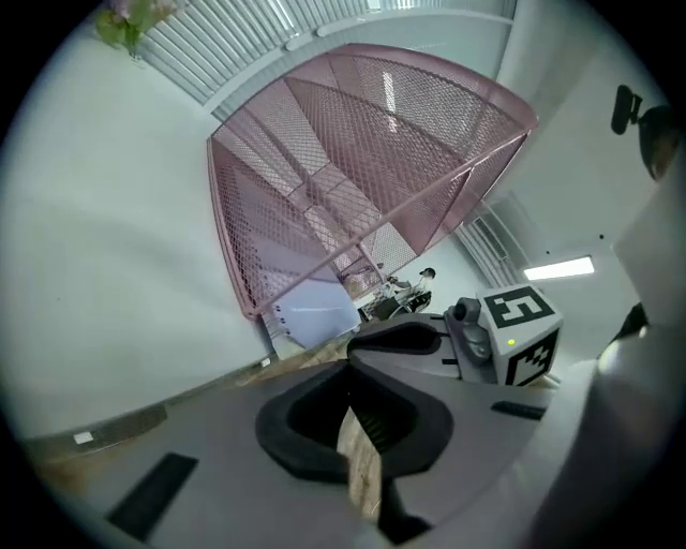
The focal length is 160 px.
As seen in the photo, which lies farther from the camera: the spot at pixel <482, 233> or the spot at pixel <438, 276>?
The spot at pixel <438, 276>
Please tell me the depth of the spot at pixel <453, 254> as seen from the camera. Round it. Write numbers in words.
Three hundred six centimetres
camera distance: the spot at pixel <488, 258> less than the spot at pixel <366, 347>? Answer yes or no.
No
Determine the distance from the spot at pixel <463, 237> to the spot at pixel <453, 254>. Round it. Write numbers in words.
Forty-three centimetres
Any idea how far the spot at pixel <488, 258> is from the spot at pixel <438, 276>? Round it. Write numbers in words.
One hundred four centimetres
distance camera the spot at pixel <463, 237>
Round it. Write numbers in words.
Two hundred seventy-six centimetres
